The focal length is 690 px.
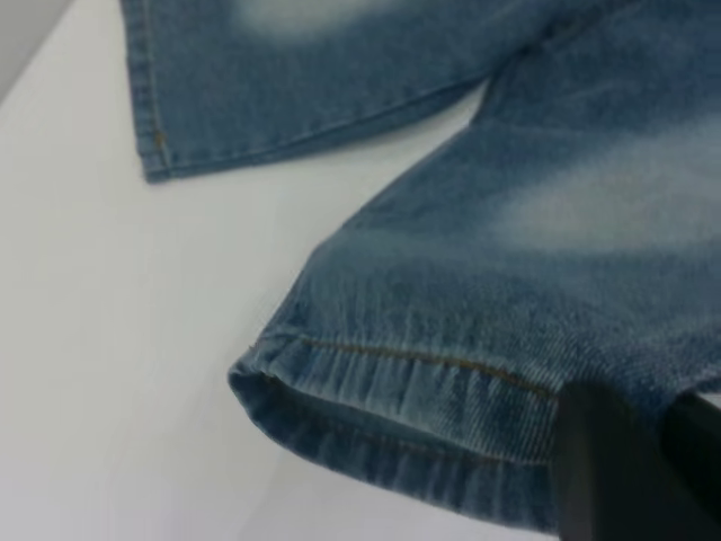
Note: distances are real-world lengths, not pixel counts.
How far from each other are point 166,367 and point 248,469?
76mm

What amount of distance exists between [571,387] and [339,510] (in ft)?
0.78

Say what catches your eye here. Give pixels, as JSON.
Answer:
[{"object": "cuff", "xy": [417, 411]}]

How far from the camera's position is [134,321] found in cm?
39.5

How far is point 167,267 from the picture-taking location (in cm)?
39.6

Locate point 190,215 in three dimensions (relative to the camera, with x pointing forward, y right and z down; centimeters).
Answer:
(39.5, -10.1, -3.6)

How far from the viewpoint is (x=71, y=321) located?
410mm

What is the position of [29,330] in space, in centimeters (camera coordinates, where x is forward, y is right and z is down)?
(41.7, -20.2, 3.1)

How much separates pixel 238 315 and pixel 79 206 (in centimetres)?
13.6

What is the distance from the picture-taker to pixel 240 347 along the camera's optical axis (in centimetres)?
37.0

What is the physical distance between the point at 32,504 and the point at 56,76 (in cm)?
27.1

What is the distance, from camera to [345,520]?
0.33 meters

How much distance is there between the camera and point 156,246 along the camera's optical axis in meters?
0.40

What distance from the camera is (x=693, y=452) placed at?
111 millimetres

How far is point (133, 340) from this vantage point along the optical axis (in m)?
0.39
